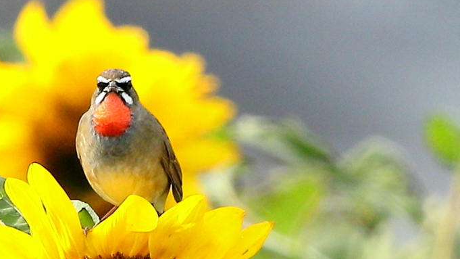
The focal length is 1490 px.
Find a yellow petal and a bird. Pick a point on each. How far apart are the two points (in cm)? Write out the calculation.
Yellow petal: pixel (59, 212), depth: about 89.3 cm
Bird: pixel (125, 146), depth: about 95.0 cm
Offset across the image: about 5.8 cm
Depth offset = 95.0 - 89.3 = 5.7 cm
Total distance = sqrt(offset across the image^2 + depth offset^2) = sqrt(5.8^2 + 5.7^2) = 8.1 cm
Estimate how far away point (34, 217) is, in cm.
89.0
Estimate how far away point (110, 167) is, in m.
0.950
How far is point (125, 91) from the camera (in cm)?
95.4
